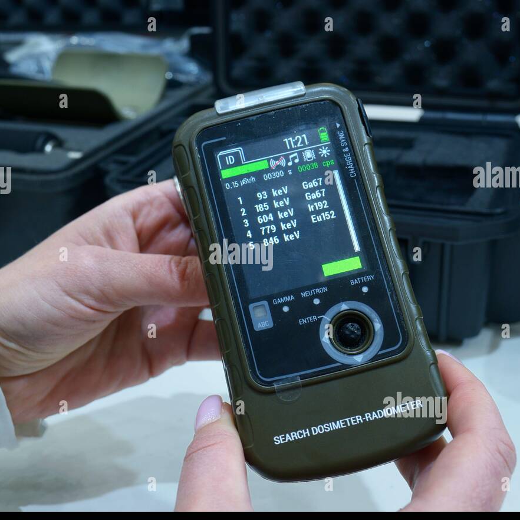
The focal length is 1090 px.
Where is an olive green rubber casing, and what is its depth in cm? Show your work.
Position in the image: (328, 387)
Opposite edges: (246, 108), (356, 470)
Span in the image = sqrt((356 - 246)^2 + (470 - 108)^2) = 378 px
Real span ≈ 13.3 cm
Depth = focal length * real span / span in the image = 1090 * 13.3 / 378 = 38.4 cm
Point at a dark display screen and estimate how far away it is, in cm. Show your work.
Position in the image: (295, 234)
Opposite edges: (270, 112), (323, 372)
Span in the image = sqrt((323 - 270)^2 + (372 - 112)^2) = 265 px
Real span ≈ 9.7 cm
Depth = focal length * real span / span in the image = 1090 * 9.7 / 265 = 39.9 cm
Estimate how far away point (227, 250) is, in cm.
39.8
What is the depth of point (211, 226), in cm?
39.9
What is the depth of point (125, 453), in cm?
45.5
